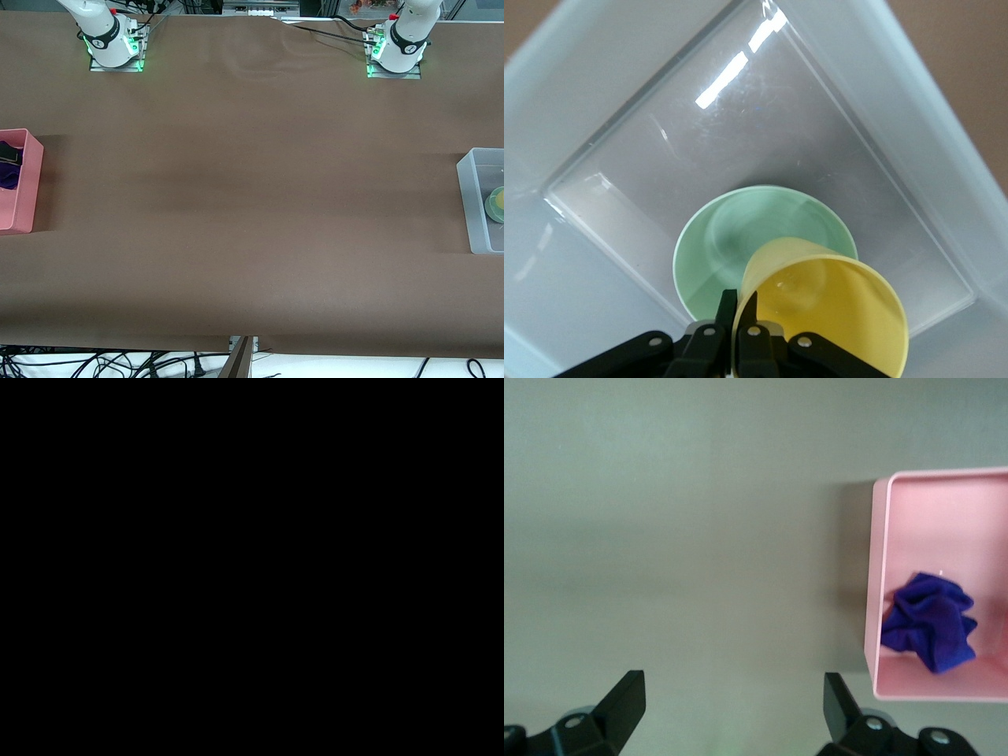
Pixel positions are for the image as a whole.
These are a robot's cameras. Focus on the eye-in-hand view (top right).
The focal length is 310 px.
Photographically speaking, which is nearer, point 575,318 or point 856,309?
point 856,309

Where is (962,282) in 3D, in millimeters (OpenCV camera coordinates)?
(168, 74, 250)

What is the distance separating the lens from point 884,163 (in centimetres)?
22.1

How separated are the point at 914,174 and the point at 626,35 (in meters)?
0.197

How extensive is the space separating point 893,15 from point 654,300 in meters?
0.279

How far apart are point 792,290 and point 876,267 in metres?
0.077

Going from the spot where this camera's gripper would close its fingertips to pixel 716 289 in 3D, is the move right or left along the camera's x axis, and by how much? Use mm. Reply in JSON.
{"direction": "left", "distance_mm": 21}

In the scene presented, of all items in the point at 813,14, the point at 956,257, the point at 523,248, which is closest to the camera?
the point at 813,14

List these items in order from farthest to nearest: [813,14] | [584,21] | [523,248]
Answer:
[523,248] → [813,14] → [584,21]

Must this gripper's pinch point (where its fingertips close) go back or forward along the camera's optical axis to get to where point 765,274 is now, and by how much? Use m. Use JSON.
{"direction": "back", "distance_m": 0.030}

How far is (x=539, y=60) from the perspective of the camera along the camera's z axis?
11.4cm

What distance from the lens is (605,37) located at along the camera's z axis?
13.1cm

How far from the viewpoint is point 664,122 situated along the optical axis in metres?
0.215

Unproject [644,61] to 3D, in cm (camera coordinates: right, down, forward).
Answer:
(-6.7, -7.6, 17.7)

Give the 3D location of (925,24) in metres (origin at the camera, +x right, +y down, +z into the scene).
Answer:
(0.108, -0.109, 0.196)

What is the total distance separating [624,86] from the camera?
0.187 meters

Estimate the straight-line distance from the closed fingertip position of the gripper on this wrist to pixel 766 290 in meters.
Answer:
0.060

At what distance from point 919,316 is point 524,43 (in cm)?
36.5

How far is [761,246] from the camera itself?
0.743 ft

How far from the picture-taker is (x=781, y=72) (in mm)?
204

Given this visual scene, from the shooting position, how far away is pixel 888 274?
250mm

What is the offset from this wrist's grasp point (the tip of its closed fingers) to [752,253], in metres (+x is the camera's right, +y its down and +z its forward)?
(0.005, -0.015, 0.071)

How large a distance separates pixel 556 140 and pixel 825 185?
0.588 feet

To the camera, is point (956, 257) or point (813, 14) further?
point (956, 257)

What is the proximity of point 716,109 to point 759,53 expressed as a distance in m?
0.047

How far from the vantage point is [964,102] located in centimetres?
21.0
